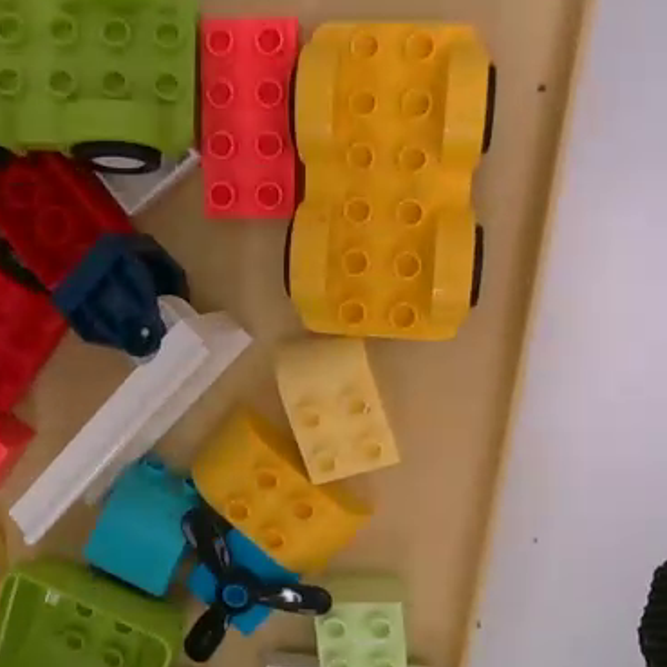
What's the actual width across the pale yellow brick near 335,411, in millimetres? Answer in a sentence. The pale yellow brick near 335,411 is roughly 33 millimetres across.
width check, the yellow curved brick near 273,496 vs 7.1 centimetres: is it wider no
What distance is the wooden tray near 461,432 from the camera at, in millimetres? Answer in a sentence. From the viewpoint of this photo, the wooden tray near 461,432 is 253 millimetres away.
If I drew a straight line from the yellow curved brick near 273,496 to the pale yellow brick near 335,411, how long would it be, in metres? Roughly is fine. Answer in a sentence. Taking depth into account, the yellow curved brick near 273,496 and the pale yellow brick near 335,411 are 0.04 metres apart.
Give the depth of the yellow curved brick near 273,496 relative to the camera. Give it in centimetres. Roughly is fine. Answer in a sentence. Looking through the camera, the yellow curved brick near 273,496 is about 25 centimetres away.
